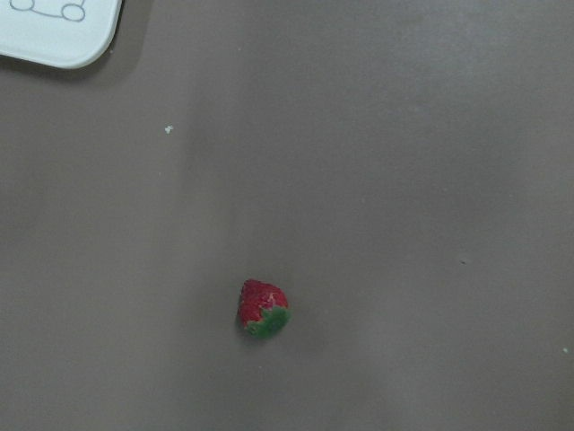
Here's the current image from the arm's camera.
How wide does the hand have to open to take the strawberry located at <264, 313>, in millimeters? Something like 32 mm.
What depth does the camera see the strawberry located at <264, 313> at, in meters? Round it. Its depth is about 0.25 m.
